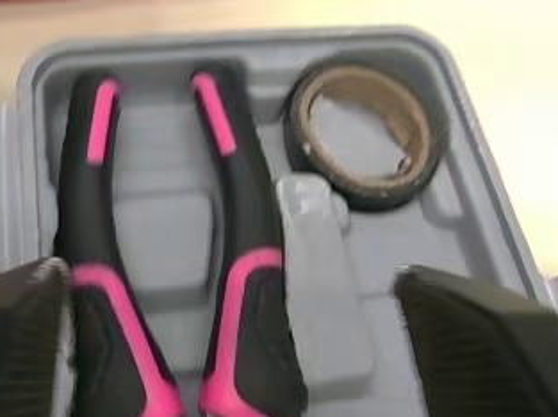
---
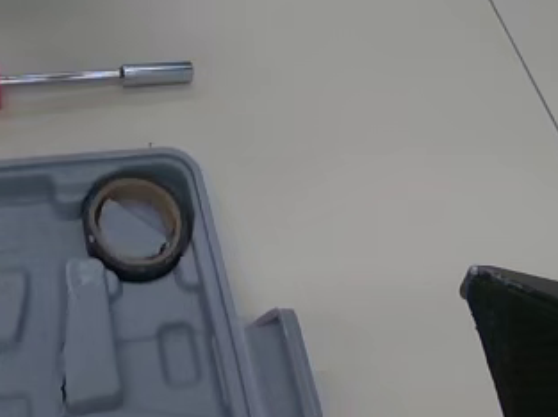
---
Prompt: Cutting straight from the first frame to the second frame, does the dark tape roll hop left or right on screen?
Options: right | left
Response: left

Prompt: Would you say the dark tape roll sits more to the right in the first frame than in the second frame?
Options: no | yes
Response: yes

